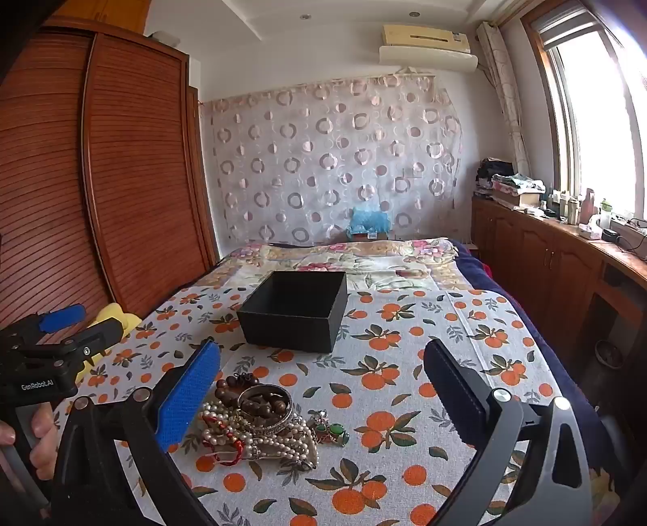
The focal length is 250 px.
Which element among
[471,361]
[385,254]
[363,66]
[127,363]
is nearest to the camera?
[471,361]

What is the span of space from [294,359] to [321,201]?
6.472ft

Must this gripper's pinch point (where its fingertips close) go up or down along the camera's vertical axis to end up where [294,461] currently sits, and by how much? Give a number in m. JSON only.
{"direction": "down", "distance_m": 0.132}

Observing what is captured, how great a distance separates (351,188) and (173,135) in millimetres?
1499

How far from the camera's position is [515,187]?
3.936 feet

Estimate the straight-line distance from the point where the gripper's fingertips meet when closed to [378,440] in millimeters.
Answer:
141

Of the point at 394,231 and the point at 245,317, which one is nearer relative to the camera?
the point at 245,317

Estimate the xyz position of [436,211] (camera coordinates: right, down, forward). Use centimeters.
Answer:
(100.9, -53.7, 198.5)

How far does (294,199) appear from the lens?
214.9 cm

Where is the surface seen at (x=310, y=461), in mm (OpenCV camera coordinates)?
(-10, 162, 170)

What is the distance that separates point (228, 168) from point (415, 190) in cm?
171.3

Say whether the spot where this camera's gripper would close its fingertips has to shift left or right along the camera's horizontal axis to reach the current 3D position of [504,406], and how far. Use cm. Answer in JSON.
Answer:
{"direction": "right", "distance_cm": 5.2}

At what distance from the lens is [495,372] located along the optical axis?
22.6 cm

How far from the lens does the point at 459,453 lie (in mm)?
154

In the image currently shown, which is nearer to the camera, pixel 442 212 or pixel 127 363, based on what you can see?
pixel 127 363

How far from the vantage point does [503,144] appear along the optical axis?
63.60 inches

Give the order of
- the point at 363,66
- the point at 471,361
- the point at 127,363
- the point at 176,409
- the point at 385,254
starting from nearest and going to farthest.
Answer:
1. the point at 176,409
2. the point at 471,361
3. the point at 127,363
4. the point at 385,254
5. the point at 363,66

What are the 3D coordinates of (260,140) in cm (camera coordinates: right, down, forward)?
(-55.2, -118.5, 196.2)

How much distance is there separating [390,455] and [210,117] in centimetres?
265.6

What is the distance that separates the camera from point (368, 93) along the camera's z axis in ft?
5.535

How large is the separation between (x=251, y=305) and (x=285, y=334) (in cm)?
7.6

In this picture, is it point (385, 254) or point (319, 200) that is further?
point (319, 200)

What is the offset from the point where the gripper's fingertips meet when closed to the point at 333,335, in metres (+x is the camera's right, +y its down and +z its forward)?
(0.013, 0.043, 0.181)

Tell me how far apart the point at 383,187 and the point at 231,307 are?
1.921m

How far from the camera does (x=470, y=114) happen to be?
1.591 metres

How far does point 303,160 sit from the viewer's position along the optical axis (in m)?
2.001

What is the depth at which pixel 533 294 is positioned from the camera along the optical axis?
1106 mm
